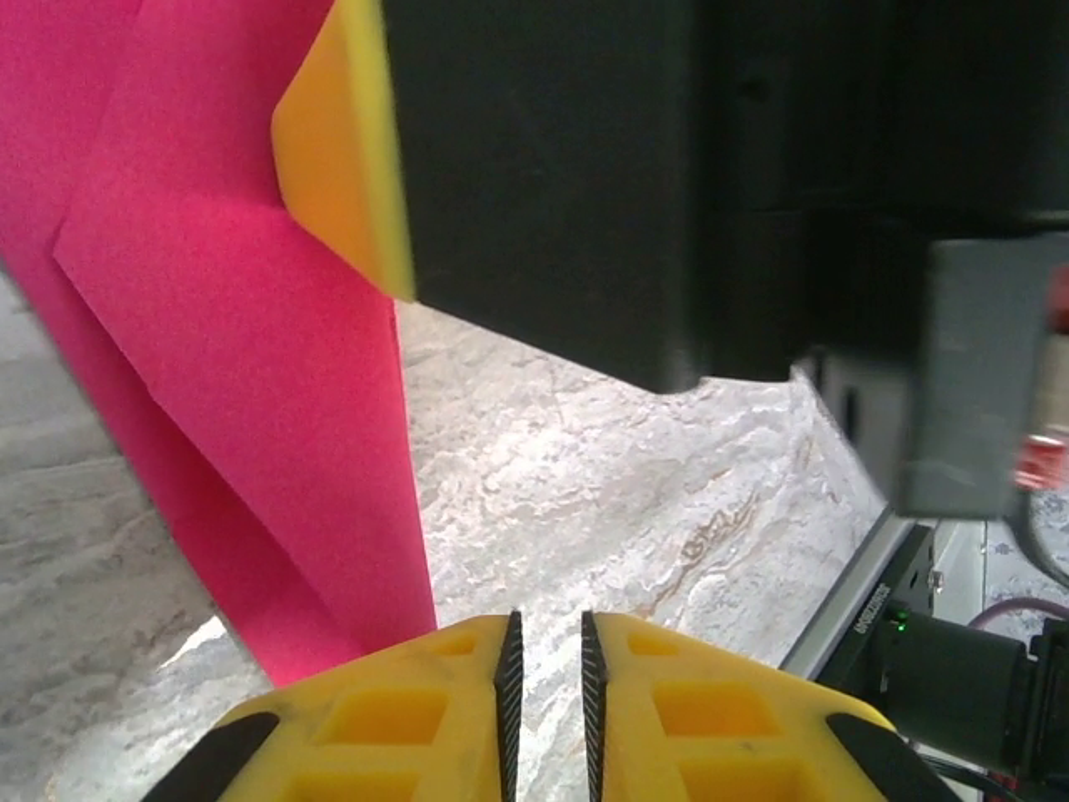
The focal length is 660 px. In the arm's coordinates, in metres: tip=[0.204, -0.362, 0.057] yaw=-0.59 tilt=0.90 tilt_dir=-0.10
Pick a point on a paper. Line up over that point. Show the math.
Paper: pixel (253, 335)
Where the gripper would land: (379, 580)
Offset right in the picture ≈ -0.023 m
Offset up in the picture ≈ 0.045 m
Picture right, in the arm's axes = (cos(yaw), sin(yaw)) = (cos(-0.59), sin(-0.59)) = (0.831, -0.556)
Picture up, in the arm's axes = (-sin(yaw), cos(yaw)) = (0.556, 0.831)
Move = offset right * picture right + offset up * picture up = -0.023 * (0.831, -0.556) + 0.045 * (0.556, 0.831) = (0.006, 0.050) m
Target = tip + move = (0.204, -0.362) + (0.006, 0.050) = (0.210, -0.312) m
Length of the move = sqrt(0.006^2 + 0.050^2) = 0.050 m
Lined up before the move (within 0.02 m)? 0.050 >= 0.02, so no
